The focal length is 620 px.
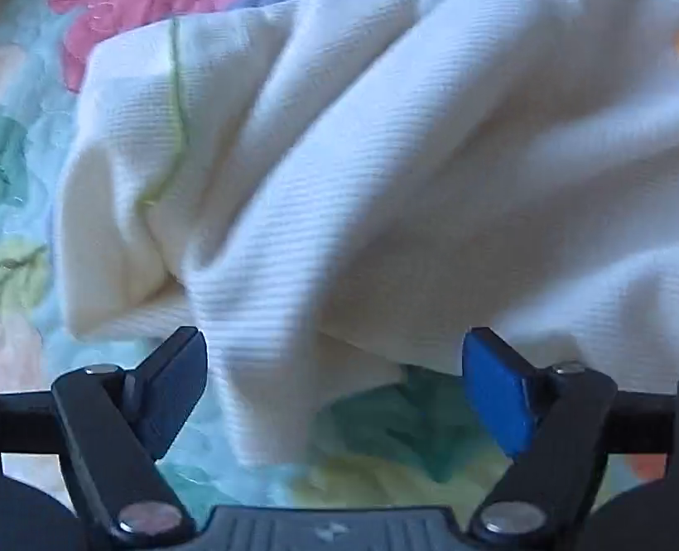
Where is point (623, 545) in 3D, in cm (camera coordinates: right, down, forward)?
(3.0, 3.0, 5.6)

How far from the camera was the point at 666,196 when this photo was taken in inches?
6.96

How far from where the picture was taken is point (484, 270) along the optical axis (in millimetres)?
188

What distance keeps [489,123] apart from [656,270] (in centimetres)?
6.9

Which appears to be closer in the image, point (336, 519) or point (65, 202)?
point (336, 519)

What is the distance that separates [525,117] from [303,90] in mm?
72

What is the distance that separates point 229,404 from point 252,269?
0.040 metres

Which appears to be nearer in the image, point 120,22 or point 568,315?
point 568,315

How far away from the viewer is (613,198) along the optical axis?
0.595 ft

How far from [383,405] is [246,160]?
0.293 feet

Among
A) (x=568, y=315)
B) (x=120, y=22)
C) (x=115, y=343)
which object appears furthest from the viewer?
(x=120, y=22)

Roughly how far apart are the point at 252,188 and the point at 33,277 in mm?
131

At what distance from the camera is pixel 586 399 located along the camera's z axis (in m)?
0.092

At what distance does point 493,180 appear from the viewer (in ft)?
0.608

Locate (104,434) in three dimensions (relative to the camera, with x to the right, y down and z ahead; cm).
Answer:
(-3.3, 2.3, 8.1)

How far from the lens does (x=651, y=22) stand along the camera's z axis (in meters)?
0.194

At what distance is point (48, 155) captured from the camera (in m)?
0.272

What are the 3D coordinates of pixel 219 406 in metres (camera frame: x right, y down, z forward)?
(-0.042, 0.047, 0.212)

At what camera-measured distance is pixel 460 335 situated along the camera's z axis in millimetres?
187

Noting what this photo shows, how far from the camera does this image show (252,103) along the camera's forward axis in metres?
0.192

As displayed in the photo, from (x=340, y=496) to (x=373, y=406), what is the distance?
3.1 centimetres

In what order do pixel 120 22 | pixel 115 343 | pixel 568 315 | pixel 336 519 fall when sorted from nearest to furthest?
pixel 336 519
pixel 568 315
pixel 115 343
pixel 120 22

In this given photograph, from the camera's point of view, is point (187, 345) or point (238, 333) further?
point (238, 333)
